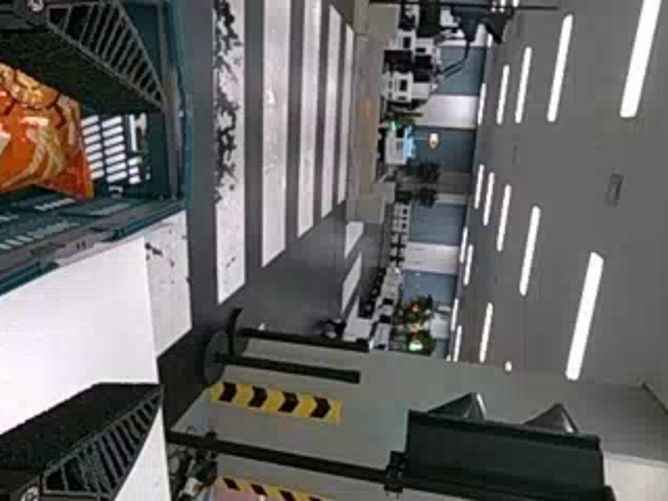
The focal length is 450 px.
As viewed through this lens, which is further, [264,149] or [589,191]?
[589,191]

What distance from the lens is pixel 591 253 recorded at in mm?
4062

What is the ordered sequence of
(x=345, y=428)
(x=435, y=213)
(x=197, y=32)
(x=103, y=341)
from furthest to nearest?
(x=435, y=213), (x=345, y=428), (x=197, y=32), (x=103, y=341)

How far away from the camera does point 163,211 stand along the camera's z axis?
0.432 m

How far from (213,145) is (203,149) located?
110mm

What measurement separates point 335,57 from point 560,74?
291.6cm

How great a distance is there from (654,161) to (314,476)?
10.212 ft

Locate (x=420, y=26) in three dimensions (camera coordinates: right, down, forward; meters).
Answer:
(1.758, -4.563, 9.108)

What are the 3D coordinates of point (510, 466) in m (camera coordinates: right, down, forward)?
(0.666, 0.816, 1.697)

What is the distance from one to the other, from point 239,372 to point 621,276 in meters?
2.929

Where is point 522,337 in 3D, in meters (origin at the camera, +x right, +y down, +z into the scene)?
(2.590, 1.188, 6.180)

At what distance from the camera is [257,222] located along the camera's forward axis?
3214 millimetres

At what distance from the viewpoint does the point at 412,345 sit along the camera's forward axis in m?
10.939

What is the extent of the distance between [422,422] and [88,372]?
1462 mm

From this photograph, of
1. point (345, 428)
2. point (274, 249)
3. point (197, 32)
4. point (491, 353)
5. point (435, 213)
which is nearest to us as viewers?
point (197, 32)

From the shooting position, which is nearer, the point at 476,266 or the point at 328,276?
the point at 328,276

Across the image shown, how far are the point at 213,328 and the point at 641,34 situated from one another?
3819 mm

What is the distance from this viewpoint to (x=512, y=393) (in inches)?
111.48

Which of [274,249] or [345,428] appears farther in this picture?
[274,249]

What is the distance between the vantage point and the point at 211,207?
250.5 centimetres

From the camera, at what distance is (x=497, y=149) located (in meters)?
10.119

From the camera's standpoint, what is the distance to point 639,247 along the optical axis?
10.514ft

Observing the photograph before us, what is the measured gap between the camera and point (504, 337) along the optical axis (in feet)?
24.033
